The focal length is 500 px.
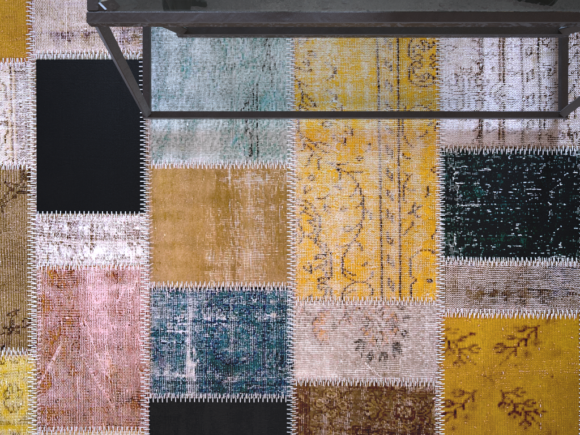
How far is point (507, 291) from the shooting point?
3.35ft

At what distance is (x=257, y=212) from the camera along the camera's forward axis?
102 cm

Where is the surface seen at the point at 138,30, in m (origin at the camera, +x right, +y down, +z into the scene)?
(-0.31, -0.39, 1.02)

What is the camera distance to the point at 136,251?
1019 mm

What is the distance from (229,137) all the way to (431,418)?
70 cm

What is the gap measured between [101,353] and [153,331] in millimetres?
115

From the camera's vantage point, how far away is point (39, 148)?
1018 millimetres

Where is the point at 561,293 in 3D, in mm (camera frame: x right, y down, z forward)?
(551, 147, 1021)

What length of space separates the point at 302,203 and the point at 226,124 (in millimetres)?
221

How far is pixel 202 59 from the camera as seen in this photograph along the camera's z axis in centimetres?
102

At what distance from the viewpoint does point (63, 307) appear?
102 cm

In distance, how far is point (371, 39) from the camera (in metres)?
1.02

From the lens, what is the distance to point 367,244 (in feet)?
3.35

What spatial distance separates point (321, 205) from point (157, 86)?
0.41 metres

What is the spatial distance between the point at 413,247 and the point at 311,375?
332 mm

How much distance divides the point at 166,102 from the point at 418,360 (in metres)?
0.73

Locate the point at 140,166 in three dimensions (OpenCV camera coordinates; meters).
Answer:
(-0.30, -0.11, 1.02)

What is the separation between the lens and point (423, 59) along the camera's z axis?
1018 mm
